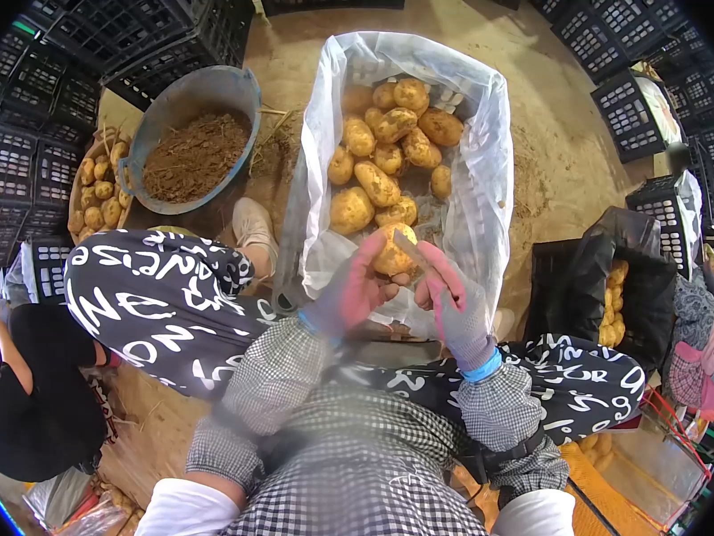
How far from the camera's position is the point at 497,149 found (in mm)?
390

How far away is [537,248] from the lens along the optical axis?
2.183 ft

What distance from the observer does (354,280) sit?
0.320 meters

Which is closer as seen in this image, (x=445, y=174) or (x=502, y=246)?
(x=502, y=246)

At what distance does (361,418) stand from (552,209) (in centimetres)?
80.7

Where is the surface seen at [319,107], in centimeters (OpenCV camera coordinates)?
(-5.9, -25.6, 38.3)

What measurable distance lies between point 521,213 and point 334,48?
636mm

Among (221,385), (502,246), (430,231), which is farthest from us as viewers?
(430,231)

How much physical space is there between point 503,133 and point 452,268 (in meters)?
0.292

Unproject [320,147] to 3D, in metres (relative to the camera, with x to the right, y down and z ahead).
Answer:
(-0.056, -0.186, 0.396)

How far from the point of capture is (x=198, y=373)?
26.9 centimetres

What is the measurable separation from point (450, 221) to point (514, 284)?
31.2 centimetres

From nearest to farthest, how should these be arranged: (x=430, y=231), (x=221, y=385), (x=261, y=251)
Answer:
(x=221, y=385), (x=261, y=251), (x=430, y=231)

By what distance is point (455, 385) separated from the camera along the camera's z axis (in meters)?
0.355

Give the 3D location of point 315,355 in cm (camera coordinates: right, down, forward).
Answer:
(-4.9, 10.4, 31.3)

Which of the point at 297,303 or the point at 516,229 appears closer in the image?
the point at 297,303

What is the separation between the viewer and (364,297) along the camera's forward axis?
351 millimetres

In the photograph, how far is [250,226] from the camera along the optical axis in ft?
1.921

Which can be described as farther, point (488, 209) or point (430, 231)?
point (430, 231)

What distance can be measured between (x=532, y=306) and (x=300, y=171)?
686 mm

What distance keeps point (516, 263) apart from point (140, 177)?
3.445ft

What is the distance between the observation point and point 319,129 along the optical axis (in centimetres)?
38.5

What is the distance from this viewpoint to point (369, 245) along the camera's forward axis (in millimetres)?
310
